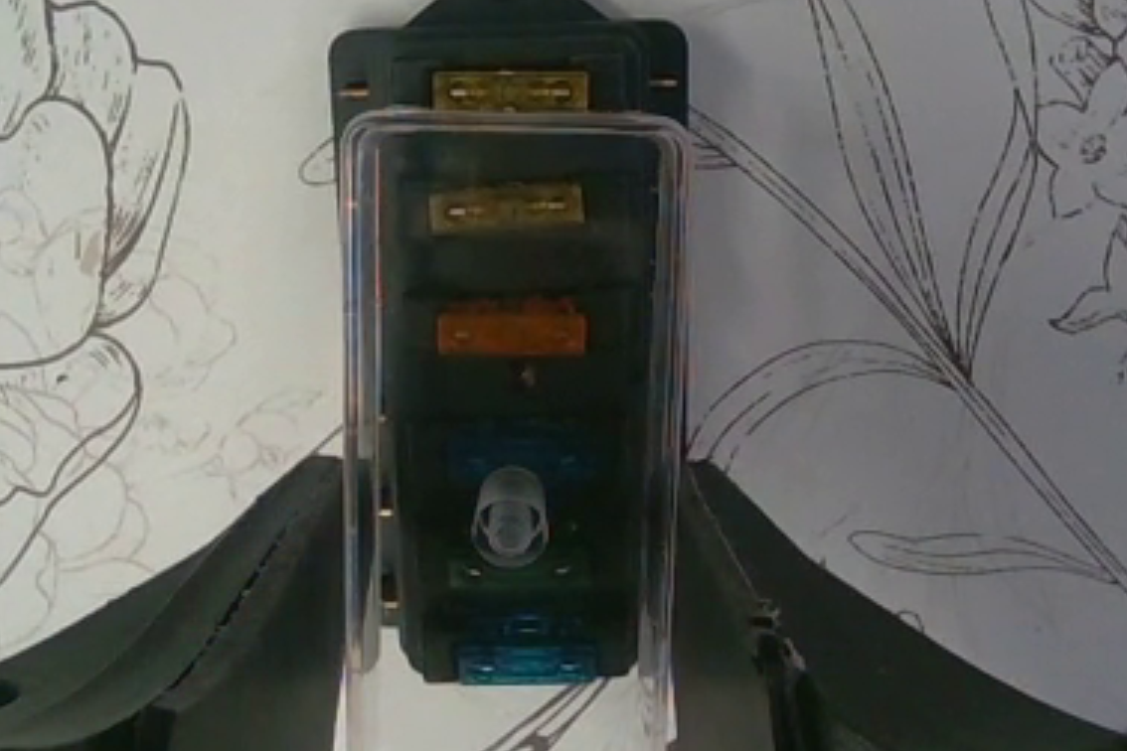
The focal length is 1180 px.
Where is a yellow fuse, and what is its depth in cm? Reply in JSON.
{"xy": [457, 87], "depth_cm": 16.0}
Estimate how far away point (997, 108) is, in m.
0.181
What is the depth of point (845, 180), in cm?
18.3
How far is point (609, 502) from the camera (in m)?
0.151
